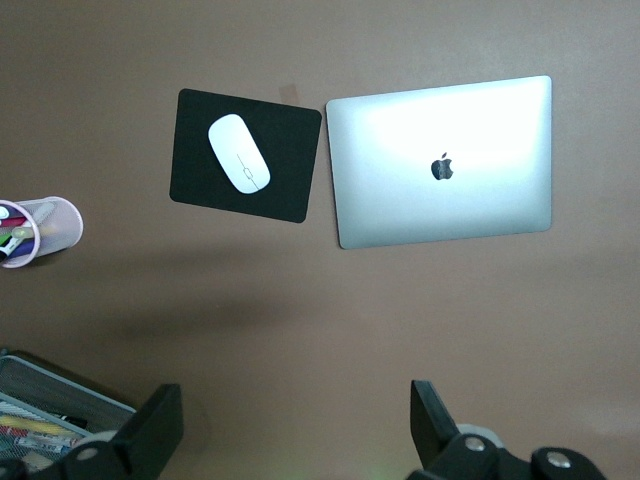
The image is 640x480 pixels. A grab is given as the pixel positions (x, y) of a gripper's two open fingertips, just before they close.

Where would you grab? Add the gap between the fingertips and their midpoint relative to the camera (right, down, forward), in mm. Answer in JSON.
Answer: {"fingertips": [[218, 167], [264, 143]], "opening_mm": 75, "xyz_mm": [-117, -127, 553]}

